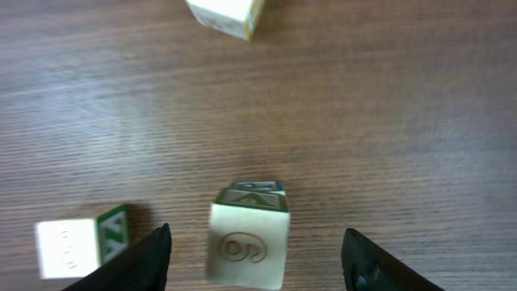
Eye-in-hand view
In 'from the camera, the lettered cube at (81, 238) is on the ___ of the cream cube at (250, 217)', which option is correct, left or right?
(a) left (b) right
(a) left
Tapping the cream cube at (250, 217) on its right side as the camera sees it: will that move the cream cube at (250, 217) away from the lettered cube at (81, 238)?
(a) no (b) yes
(a) no
